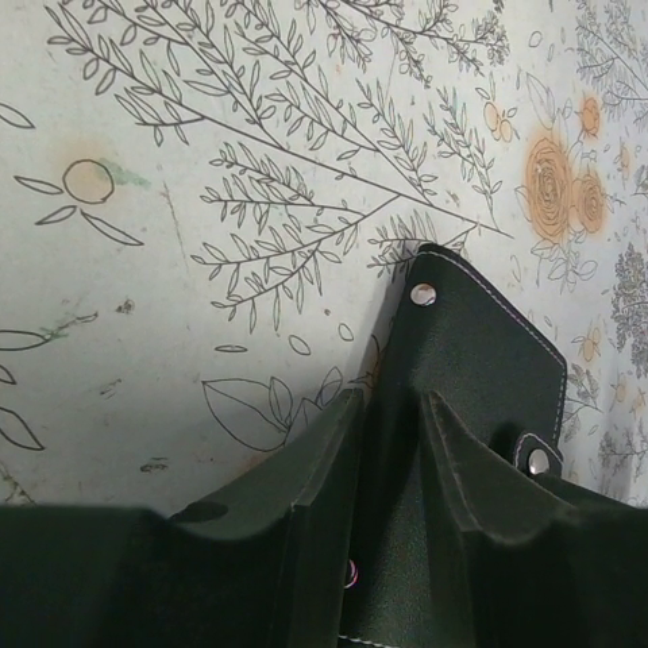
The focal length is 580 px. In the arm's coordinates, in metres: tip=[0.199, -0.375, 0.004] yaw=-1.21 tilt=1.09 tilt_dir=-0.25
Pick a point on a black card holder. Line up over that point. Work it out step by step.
Black card holder: at (467, 351)
Going straight down, the gripper lands at: (388, 403)
Error right in the image ≈ 0.031 m
Error up in the image ≈ 0.011 m
Image right, in the arm's axes = (cos(yaw), sin(yaw)) = (cos(-1.21), sin(-1.21)) = (0.353, -0.936)
Image up, in the arm's axes = (-sin(yaw), cos(yaw)) = (0.936, 0.353)
Move = error right * image right + error up * image up = 0.031 * (0.353, -0.936) + 0.011 * (0.936, 0.353) = (0.021, -0.025) m
Goal = tip + move = (0.199, -0.375) + (0.021, -0.025) = (0.220, -0.400) m
Distance to move = sqrt(0.021^2 + (-0.025)^2) = 0.033 m
Lined up before the move (within 0.02 m)? 0.033 >= 0.02, so no
